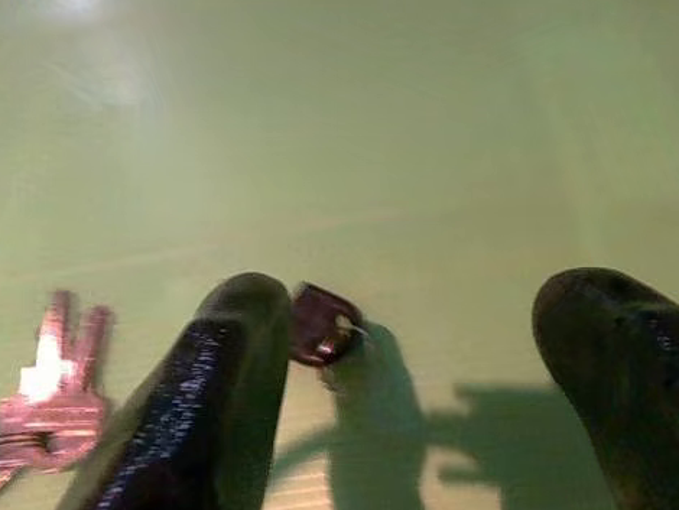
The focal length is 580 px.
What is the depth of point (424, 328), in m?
0.151
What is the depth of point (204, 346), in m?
0.073
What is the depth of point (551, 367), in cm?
10.8
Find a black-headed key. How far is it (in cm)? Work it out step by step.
Location: (322, 325)
Edge pixels: (306, 364), (336, 296)
Span in the image = sqrt((336 - 306)^2 + (364 - 296)^2) = 74 px
Actual span ≈ 2.0 cm
Distance = focal length * actual span / span in the image = 580 * 2.0 / 74 = 15.7 cm
